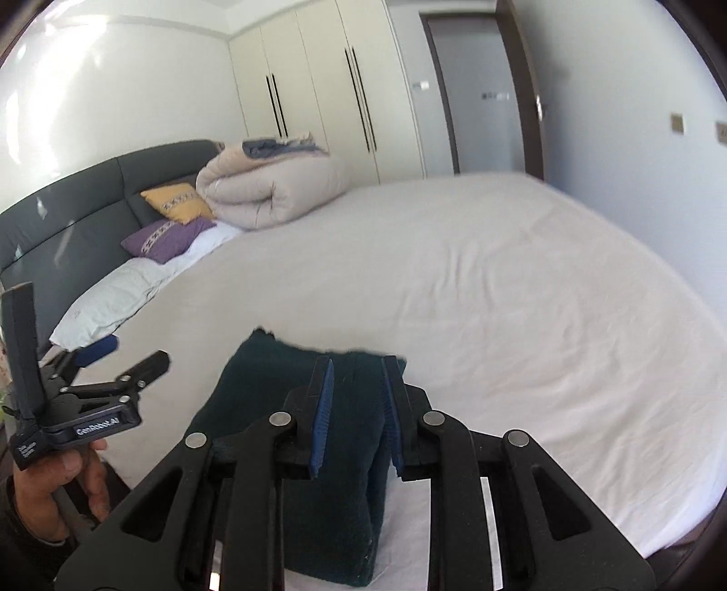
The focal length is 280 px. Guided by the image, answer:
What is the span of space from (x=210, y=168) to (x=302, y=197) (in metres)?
0.71

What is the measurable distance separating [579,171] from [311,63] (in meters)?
2.60

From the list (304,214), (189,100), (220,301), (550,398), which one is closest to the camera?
(550,398)

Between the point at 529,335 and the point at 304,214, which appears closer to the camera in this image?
the point at 529,335

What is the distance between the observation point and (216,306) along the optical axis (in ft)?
1.99

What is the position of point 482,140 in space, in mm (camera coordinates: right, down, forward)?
(1418, -1925, 2767)

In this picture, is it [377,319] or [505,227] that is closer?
[377,319]

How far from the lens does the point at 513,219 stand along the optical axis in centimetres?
67.8

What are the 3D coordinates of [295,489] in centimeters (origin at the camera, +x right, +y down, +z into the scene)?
(-5.6, 15.2, 19.3)

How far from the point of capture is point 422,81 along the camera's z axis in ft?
6.28

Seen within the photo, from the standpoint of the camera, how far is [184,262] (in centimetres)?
102.8

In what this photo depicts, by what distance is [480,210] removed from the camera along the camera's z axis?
79.5 cm

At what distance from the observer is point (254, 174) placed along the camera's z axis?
1.14 m

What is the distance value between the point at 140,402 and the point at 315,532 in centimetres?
40.0

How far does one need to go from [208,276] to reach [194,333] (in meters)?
0.37

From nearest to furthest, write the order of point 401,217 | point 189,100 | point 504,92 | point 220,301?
point 220,301 < point 401,217 < point 189,100 < point 504,92

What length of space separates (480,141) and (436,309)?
3.29 meters

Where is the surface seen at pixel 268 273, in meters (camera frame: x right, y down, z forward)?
(-0.241, -0.075, 0.701)

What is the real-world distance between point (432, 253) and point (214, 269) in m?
0.71

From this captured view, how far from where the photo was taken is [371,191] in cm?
139.2

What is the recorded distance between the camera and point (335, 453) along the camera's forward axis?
21.7cm

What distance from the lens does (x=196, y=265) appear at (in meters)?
1.01
